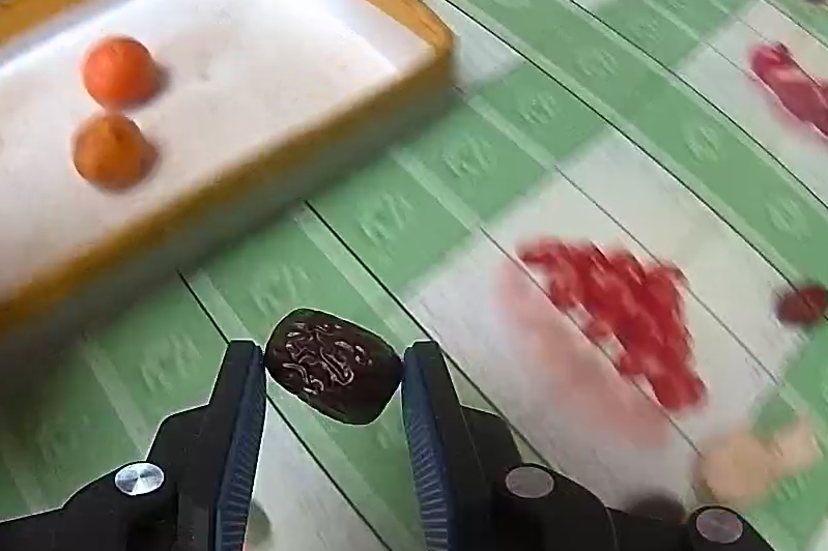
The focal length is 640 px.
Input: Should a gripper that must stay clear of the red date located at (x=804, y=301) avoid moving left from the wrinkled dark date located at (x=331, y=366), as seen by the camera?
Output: no
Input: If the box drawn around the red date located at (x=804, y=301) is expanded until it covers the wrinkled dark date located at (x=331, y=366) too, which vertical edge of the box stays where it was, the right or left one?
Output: right
